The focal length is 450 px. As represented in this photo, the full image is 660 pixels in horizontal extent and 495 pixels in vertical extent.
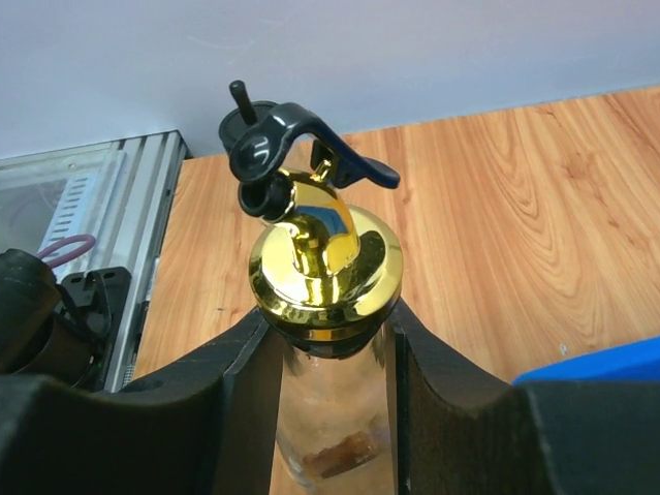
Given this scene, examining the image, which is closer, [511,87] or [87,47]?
[87,47]

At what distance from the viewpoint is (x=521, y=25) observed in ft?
1.558

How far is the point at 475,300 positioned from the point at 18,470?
36.5 cm

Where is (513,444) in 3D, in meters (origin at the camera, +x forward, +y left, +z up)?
(0.036, -0.015, -0.016)

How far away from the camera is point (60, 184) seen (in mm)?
558

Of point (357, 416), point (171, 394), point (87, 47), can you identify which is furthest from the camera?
point (87, 47)

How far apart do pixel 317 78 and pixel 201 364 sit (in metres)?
0.492

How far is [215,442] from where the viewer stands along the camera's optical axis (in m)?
0.069

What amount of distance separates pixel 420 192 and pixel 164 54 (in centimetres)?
32.3

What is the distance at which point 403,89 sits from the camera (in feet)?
1.762

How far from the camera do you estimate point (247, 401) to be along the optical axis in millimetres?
87

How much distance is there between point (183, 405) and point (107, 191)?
54.0 cm

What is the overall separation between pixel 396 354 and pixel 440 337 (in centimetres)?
27.1

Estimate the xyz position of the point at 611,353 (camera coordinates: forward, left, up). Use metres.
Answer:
(0.243, -0.161, -0.061)

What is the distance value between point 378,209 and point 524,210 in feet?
0.458

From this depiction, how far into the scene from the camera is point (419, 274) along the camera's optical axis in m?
0.392

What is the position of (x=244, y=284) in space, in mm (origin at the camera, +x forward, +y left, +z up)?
(424, 80, -35)

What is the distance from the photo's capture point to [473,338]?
1.145 feet

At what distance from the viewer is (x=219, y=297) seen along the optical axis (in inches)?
16.54

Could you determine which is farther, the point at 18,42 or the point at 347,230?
the point at 18,42

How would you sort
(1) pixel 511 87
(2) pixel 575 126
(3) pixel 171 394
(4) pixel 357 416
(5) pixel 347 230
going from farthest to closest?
(1) pixel 511 87, (2) pixel 575 126, (4) pixel 357 416, (5) pixel 347 230, (3) pixel 171 394

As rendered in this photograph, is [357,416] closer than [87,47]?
Yes

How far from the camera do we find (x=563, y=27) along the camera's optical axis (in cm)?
47.7
